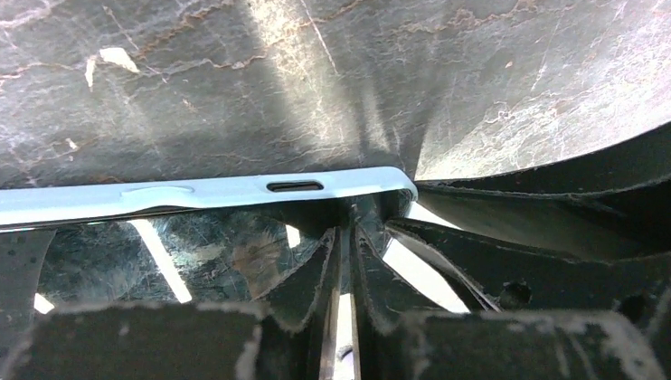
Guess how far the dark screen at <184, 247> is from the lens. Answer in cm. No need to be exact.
Roughly 13 centimeters.
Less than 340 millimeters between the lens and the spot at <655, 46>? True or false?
true
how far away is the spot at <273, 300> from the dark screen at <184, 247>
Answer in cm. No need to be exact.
The distance is about 6 centimeters.
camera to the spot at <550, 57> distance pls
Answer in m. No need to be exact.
Depth: 0.14 meters.
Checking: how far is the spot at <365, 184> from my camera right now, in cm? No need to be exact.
I'd estimate 14 centimeters.
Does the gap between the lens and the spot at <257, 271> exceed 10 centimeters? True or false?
true
